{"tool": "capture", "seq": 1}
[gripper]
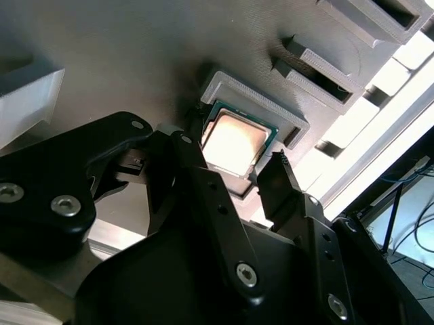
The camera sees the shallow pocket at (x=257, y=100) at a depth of 135 millimetres.
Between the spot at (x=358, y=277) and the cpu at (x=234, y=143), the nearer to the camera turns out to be the spot at (x=358, y=277).
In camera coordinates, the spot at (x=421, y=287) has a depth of 1713 millimetres.
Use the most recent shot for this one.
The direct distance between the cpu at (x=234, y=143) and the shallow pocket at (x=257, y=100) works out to 25 millimetres.
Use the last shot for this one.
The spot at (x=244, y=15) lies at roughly 125 millimetres from the camera.
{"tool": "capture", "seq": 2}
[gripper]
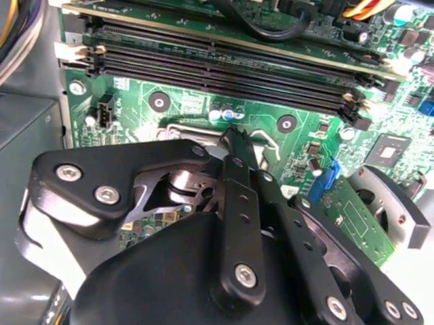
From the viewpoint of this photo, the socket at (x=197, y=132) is 161 millimetres away.
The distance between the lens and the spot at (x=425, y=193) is 196 millimetres.
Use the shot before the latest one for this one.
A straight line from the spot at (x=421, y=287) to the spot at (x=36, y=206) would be 2287 millimetres long.
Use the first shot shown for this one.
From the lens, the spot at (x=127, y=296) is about 55 millimetres away.
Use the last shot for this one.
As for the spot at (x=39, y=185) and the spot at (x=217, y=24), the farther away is the spot at (x=217, y=24).
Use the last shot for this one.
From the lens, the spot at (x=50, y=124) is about 153 millimetres away.
